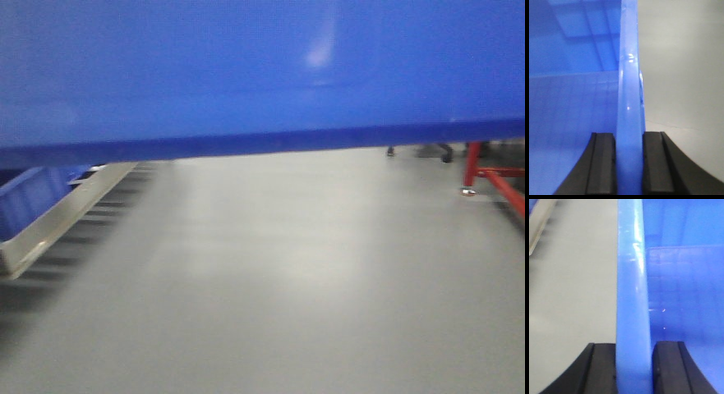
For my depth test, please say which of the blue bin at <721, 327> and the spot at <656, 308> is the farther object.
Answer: the spot at <656, 308>
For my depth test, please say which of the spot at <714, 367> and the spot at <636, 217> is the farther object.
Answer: the spot at <714, 367>
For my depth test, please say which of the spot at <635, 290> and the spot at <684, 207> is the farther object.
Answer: the spot at <684, 207>
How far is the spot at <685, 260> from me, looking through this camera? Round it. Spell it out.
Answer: thirty-two centimetres
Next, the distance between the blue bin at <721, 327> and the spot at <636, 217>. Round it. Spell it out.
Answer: nineteen centimetres
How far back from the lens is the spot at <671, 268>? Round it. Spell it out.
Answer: thirty-three centimetres
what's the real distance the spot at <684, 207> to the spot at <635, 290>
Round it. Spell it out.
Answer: twenty-three centimetres
